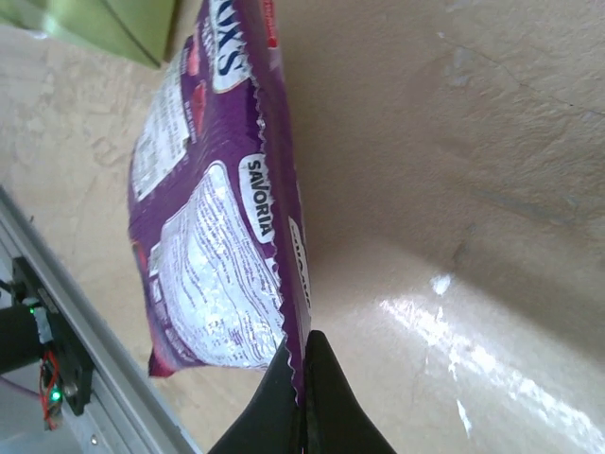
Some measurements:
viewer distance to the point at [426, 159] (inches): 4.6
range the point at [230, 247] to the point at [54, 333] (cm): 36.2
